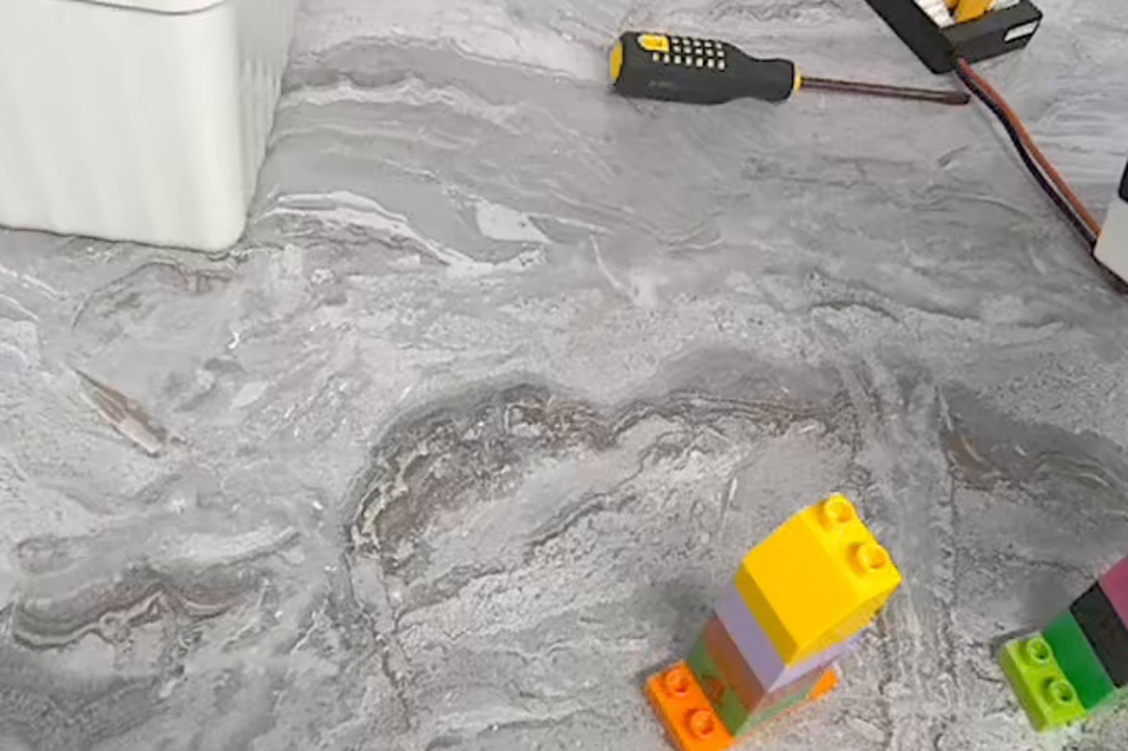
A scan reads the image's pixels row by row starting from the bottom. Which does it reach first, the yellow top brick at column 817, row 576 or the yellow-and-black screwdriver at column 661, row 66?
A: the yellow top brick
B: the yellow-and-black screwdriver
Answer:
A
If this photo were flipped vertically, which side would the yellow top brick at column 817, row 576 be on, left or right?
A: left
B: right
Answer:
B
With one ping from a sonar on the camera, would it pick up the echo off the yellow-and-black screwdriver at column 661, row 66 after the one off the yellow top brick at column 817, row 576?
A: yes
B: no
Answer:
A
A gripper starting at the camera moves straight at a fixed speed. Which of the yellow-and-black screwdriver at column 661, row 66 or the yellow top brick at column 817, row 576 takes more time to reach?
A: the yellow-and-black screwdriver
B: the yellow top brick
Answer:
A
